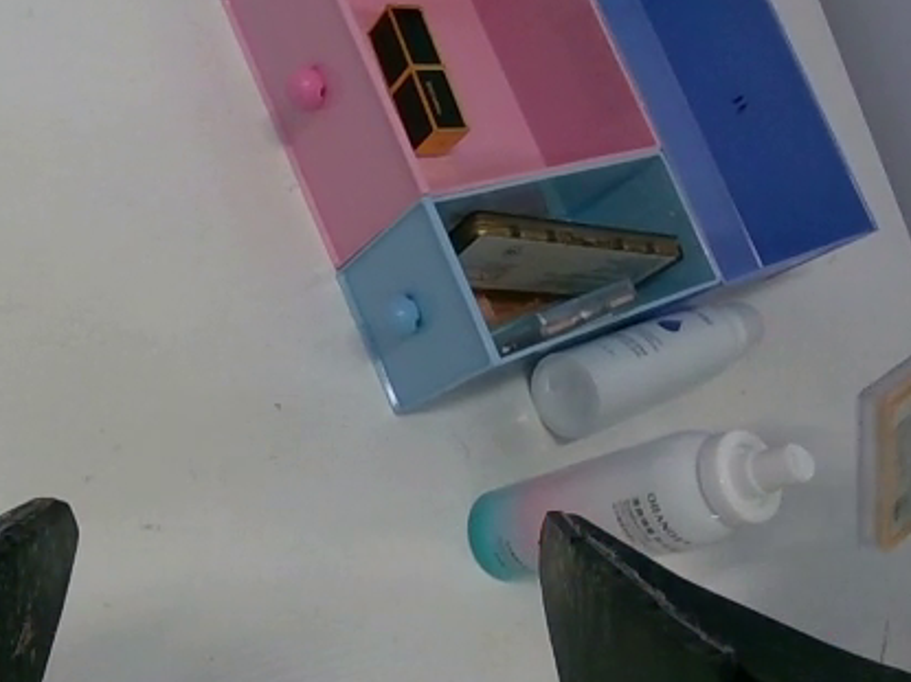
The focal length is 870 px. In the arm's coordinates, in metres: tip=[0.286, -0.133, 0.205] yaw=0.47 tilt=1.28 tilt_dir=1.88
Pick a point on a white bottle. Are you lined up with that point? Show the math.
White bottle: at (675, 492)
Spot straight below the gripper: (61, 637)
Offset right in the image ≈ 0.181 m
Offset up in the image ≈ 0.050 m
Image right, in the arm's axes = (cos(yaw), sin(yaw)) = (cos(0.47), sin(0.47)) = (0.892, 0.453)
Image up, in the arm's axes = (-sin(yaw), cos(yaw)) = (-0.453, 0.892)
Move = offset right * image right + offset up * image up = 0.181 * (0.892, 0.453) + 0.050 * (-0.453, 0.892) = (0.139, 0.127) m
New position = tip + move = (0.286, -0.133) + (0.139, 0.127) = (0.425, -0.006) m
Length of the move = sqrt(0.139^2 + 0.127^2) = 0.188 m
Lined up (within 0.02 m)? 0.188 >= 0.02, so no
